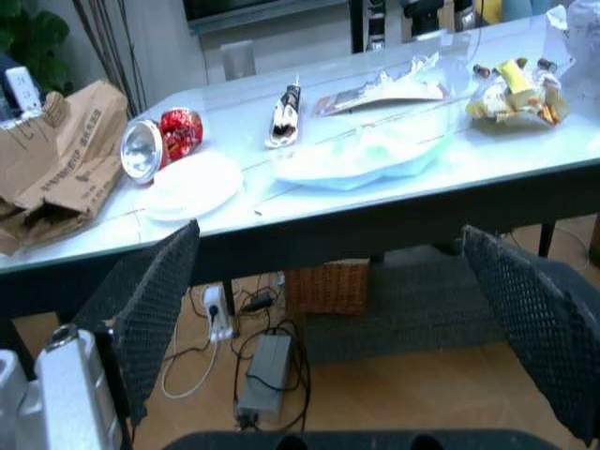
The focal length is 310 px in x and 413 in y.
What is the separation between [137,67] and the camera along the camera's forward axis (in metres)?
2.40

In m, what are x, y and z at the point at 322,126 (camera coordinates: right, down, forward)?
(0.034, -0.099, 0.408)

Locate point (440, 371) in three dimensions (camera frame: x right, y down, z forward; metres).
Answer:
(0.497, 0.386, 1.048)

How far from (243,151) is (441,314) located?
3.134 feet

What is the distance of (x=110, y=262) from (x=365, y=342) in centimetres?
99.2

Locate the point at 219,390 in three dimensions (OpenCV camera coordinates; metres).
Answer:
(-0.291, 0.468, 1.131)

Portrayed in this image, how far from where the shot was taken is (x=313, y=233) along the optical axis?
0.25m

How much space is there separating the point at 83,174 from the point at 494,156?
1.362ft

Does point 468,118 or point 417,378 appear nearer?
point 468,118

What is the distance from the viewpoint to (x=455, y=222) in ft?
0.81

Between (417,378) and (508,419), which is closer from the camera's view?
(508,419)

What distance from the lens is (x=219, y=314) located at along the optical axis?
1.27 m

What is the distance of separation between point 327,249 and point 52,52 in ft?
9.40

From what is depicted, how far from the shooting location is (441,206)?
24.1 cm

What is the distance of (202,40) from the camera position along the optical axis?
2.44 meters

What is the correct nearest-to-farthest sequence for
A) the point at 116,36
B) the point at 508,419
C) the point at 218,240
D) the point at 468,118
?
1. the point at 218,240
2. the point at 468,118
3. the point at 508,419
4. the point at 116,36

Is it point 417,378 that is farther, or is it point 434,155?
point 417,378

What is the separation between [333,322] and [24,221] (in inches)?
37.98

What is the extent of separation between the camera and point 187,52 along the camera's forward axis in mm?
2464

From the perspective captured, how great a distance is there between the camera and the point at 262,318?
4.514 ft

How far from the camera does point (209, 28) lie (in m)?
2.29

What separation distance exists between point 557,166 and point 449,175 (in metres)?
0.08

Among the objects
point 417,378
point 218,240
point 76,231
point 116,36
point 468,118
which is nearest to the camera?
point 218,240
